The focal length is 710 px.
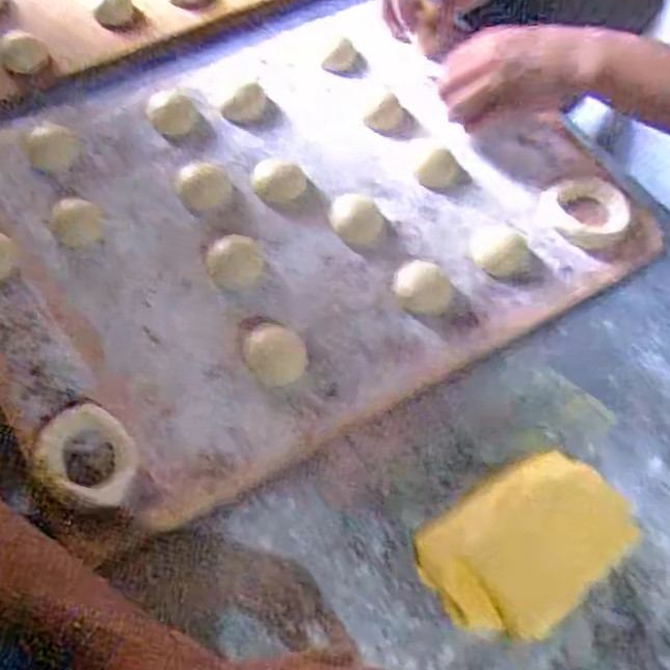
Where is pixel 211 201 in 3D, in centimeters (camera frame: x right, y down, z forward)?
(-12.0, -13.0, 68.1)

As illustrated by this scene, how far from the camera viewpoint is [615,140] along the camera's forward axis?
72.9 centimetres

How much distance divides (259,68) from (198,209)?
219 millimetres

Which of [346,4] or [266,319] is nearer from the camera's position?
[266,319]

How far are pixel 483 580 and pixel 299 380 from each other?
0.680 feet

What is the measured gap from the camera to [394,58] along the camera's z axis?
800 mm

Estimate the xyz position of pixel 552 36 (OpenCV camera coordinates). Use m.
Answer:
(0.202, -0.279, 0.682)

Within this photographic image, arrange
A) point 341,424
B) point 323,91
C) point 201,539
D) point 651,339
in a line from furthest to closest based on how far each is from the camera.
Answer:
point 323,91 → point 651,339 → point 341,424 → point 201,539

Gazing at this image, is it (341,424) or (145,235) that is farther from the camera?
(145,235)

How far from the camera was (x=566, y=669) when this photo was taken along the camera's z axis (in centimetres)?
51.0

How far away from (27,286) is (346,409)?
1.014ft

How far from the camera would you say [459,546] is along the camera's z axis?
0.54m

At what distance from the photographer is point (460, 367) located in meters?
0.61

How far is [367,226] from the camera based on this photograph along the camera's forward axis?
2.219ft

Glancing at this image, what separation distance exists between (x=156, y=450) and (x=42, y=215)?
272mm

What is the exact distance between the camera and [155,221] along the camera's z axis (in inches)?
26.34

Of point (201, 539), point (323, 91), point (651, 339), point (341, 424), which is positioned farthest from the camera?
point (323, 91)

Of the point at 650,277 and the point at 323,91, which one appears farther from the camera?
the point at 323,91

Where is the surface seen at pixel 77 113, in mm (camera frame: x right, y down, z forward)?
(-275, -236, 736)

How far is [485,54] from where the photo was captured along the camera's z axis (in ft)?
2.27

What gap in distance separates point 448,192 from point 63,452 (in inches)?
16.79

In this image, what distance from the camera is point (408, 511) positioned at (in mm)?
550

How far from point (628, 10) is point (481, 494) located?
2.565ft
